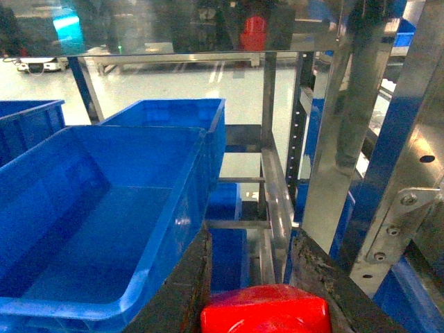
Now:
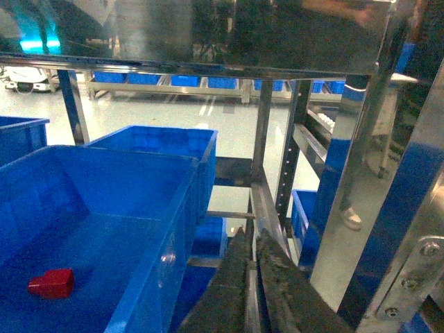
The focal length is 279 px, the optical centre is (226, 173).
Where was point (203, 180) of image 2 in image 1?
[212, 148]
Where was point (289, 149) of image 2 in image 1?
[297, 112]
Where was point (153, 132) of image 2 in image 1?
[163, 105]
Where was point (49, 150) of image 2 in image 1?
[68, 131]
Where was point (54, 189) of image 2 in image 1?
[77, 166]
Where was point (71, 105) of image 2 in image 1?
[82, 85]
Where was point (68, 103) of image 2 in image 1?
[79, 83]
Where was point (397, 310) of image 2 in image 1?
[384, 254]
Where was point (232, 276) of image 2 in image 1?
on the gripper
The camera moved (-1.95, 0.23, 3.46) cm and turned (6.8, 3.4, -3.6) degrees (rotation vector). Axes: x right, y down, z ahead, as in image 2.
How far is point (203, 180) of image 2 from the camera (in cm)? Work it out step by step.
Same point in image 1: (212, 148)
Lens distortion: small
Corrected for the turn = (212, 148) rotated by (-6.8, -3.4, 3.6) degrees = (196, 180)
Disparity in x = 196 - 203 = -7 px, too small to triangulate
Estimated depth: about 64.2 cm
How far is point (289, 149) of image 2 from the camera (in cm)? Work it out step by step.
Same point in image 1: (297, 112)
Lens distortion: small
Corrected for the turn = (297, 112) rotated by (-6.8, -3.4, 3.6) degrees = (281, 150)
Disparity in x = 281 - 289 = -8 px, too small to triangulate
Estimated depth: about 95.1 cm
